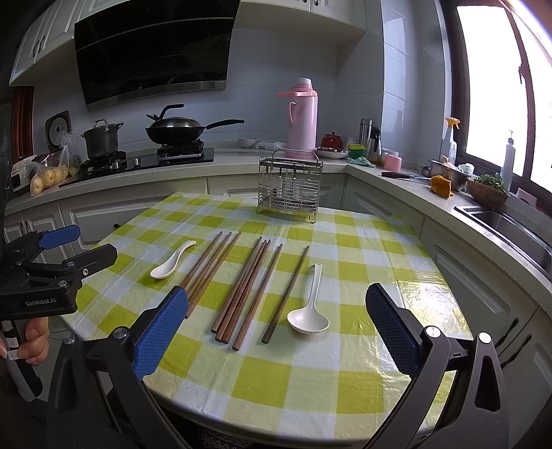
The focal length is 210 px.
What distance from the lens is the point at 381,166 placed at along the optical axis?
91.9 centimetres

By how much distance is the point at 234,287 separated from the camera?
0.320 m

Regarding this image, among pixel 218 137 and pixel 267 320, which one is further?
pixel 218 137

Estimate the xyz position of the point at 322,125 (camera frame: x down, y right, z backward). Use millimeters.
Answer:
(-715, 312, -1339)

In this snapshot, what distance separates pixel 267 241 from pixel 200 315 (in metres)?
0.227

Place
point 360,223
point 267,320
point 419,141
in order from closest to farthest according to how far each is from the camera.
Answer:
point 267,320
point 360,223
point 419,141

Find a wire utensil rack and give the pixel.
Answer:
(289, 188)

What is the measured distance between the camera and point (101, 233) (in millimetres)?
699

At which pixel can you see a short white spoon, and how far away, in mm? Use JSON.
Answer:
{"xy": [171, 264], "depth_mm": 350}

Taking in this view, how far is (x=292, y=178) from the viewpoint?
1.677ft

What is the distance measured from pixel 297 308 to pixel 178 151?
0.872 m

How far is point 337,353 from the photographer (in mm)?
227

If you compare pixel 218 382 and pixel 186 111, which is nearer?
pixel 218 382

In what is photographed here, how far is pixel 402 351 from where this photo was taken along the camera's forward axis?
0.066 metres

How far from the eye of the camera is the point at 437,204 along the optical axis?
0.471 meters

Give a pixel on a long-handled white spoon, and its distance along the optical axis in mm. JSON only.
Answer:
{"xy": [308, 311], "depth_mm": 283}

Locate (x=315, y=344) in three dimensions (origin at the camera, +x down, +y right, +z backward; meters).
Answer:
(0.149, 0.049, -0.240)

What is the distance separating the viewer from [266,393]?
179 mm

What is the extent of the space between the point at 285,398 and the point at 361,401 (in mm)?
86

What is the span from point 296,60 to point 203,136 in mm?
796
